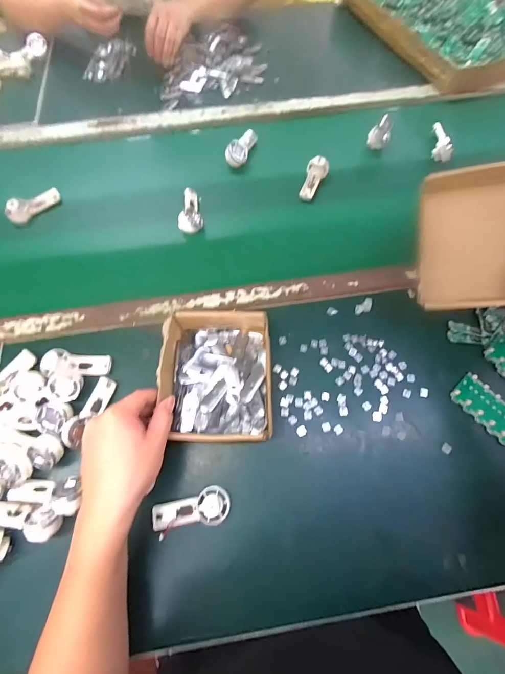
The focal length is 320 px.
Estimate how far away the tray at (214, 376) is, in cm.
44.2
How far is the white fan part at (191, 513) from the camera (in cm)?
40.4
